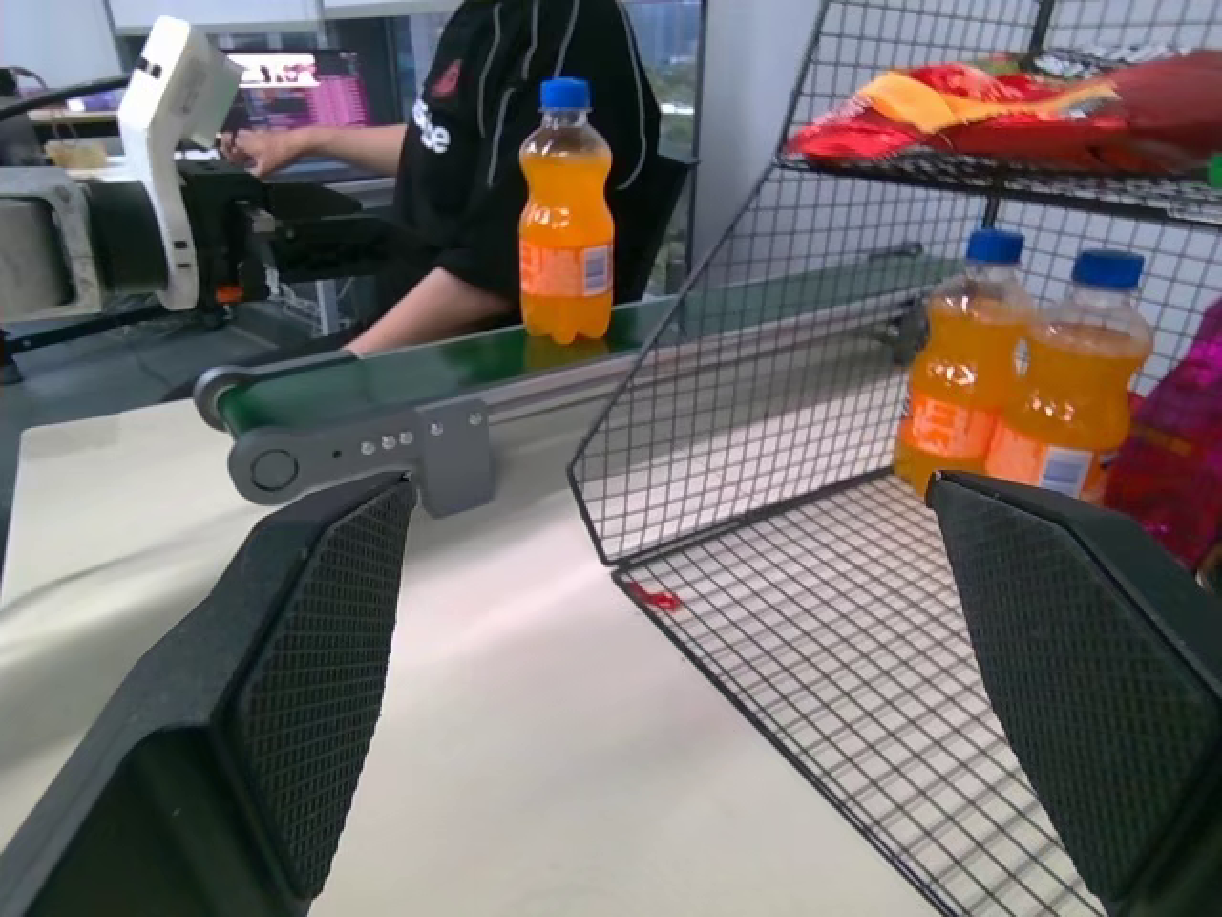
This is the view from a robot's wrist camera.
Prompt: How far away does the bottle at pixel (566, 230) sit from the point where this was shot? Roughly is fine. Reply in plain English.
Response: Relative to the camera, the bottle at pixel (566, 230) sits at a depth of 49 cm.

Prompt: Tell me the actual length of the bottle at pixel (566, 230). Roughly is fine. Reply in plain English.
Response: A ruler laid along the bottle at pixel (566, 230) would read about 17 cm.

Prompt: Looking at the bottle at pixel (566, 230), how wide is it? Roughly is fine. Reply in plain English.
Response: To fit around the bottle at pixel (566, 230), the fingers should spread 6 cm.

